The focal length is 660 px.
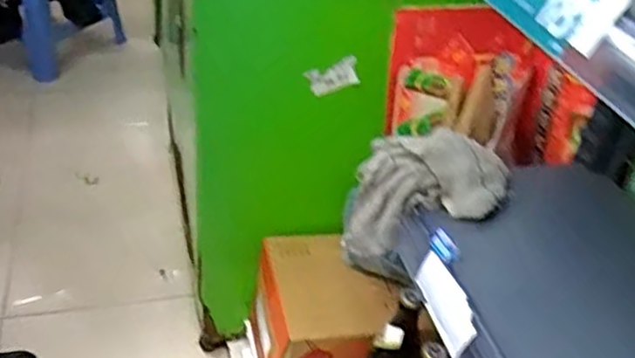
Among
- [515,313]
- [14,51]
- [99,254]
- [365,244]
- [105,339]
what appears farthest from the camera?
[14,51]

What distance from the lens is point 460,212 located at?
0.647m

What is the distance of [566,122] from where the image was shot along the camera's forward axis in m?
0.894

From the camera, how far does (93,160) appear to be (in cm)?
161.2

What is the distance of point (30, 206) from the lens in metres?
1.461

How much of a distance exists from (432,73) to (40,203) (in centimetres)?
98.9

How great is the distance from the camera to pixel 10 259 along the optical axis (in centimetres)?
132.6

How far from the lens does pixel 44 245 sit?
1.382 meters

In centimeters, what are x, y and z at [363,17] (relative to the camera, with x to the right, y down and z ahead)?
(6.2, -21.7, 88.3)

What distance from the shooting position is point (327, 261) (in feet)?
3.191

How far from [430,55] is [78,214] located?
93.2cm

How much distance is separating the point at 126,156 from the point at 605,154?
1.182 metres

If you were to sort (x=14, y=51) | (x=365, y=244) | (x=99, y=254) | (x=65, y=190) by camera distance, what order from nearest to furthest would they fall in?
1. (x=365, y=244)
2. (x=99, y=254)
3. (x=65, y=190)
4. (x=14, y=51)

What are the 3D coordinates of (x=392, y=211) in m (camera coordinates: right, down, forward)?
(0.075, 0.033, 0.662)

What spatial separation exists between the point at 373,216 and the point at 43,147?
1.253 m

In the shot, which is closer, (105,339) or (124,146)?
(105,339)

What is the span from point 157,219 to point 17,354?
432 millimetres

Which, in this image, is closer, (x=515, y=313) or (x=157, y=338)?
(x=515, y=313)

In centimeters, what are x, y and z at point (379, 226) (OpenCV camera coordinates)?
(6.4, 4.9, 67.5)

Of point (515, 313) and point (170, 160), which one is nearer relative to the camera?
point (515, 313)

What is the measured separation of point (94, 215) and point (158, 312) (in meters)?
0.336

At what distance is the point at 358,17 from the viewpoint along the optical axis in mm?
884

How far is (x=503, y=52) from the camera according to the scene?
0.905m
